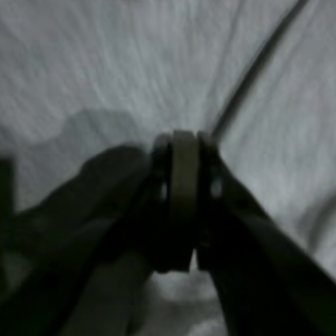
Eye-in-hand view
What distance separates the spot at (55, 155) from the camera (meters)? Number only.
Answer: 0.135
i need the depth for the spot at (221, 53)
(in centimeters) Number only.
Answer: 17.4
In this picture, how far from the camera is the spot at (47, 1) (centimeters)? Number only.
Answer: 13.3
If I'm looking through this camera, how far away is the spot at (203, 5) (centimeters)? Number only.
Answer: 16.9
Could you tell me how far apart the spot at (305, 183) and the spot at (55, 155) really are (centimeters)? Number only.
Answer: 15.9
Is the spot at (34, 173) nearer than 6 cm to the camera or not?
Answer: No
